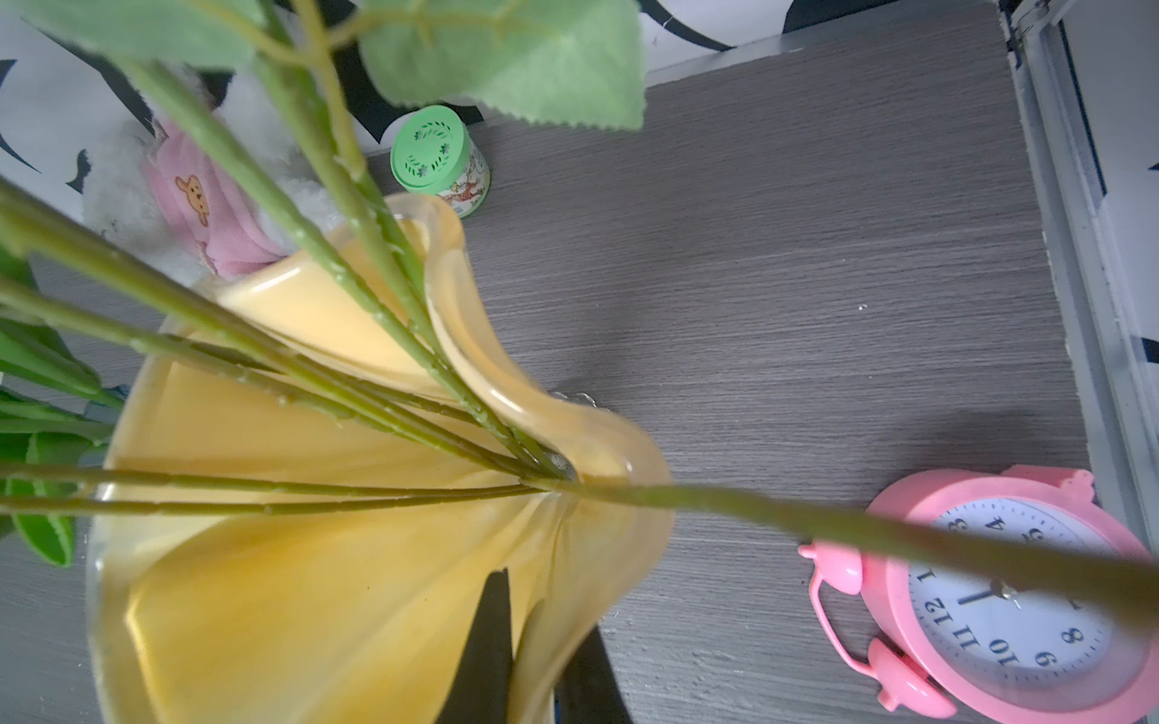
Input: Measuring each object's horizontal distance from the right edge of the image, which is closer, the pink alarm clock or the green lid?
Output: the pink alarm clock
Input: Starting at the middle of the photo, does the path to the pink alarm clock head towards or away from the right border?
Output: towards
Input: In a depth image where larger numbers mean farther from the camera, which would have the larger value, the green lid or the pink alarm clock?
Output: the green lid
